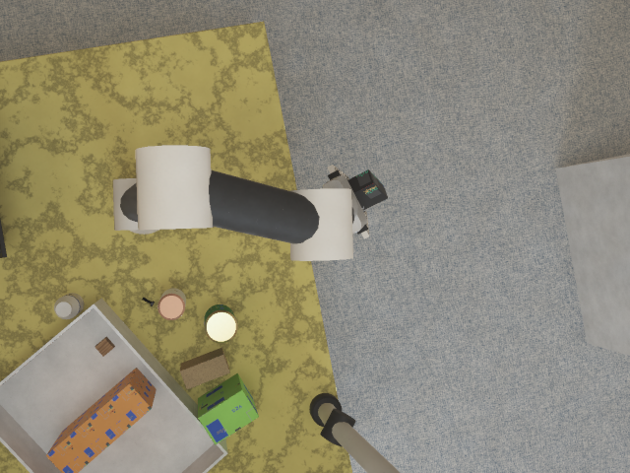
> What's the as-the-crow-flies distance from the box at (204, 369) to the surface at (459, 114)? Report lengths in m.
1.28
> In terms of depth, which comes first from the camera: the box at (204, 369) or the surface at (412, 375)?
box at (204, 369)
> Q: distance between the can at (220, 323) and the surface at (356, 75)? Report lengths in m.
1.11
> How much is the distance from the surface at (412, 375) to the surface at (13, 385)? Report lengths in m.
1.25
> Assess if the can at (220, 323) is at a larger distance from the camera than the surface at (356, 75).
No.
